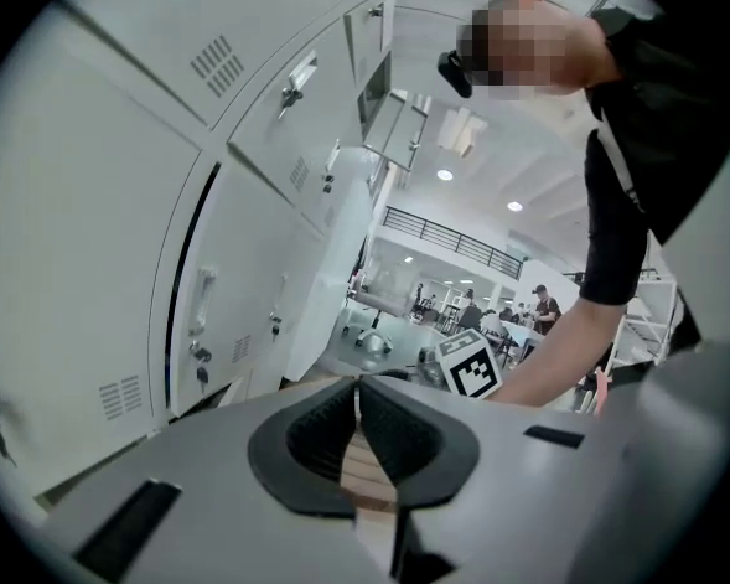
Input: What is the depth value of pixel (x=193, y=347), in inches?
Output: about 9.2in
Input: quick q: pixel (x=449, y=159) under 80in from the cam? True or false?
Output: false
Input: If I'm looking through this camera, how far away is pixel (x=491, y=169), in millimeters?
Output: about 4236mm
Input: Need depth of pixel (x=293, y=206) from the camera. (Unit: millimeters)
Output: about 425mm
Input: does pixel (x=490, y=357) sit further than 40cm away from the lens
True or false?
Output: false
